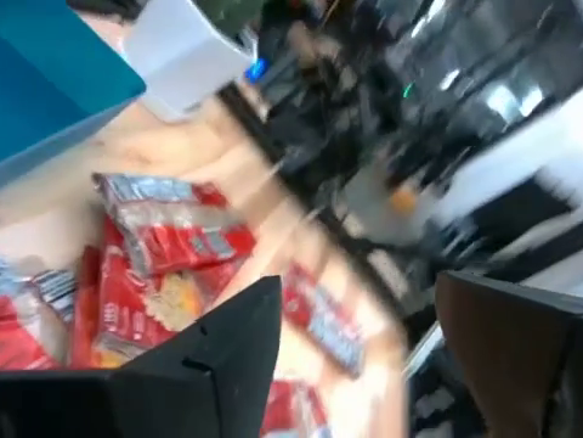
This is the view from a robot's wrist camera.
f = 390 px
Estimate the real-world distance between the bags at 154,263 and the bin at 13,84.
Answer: 215 mm
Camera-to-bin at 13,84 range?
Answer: 376 mm
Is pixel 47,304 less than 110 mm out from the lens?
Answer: no
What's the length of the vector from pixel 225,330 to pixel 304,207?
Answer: 663 mm
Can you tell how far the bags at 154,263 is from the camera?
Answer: 337 mm
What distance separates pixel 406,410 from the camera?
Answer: 613 mm
